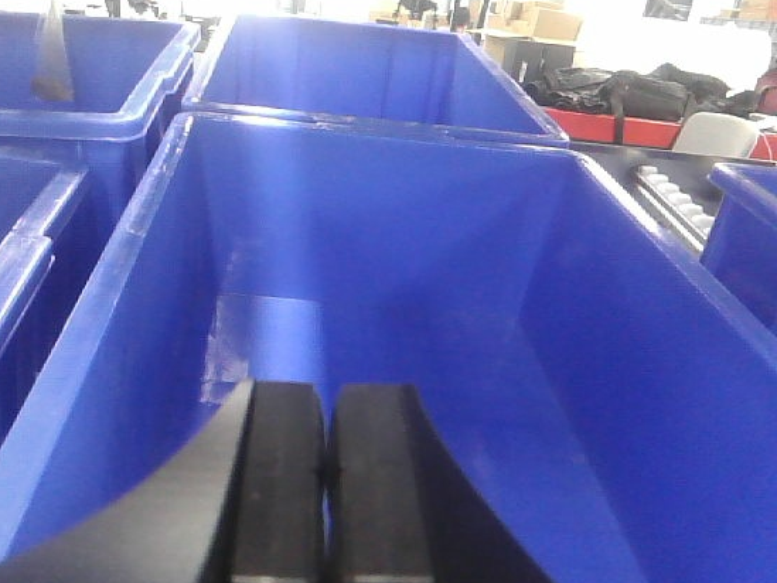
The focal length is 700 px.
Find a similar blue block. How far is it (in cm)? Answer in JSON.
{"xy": [378, 77], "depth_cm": 100.5}
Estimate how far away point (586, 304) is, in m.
0.534
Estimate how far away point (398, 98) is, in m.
1.015
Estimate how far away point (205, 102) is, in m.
0.613
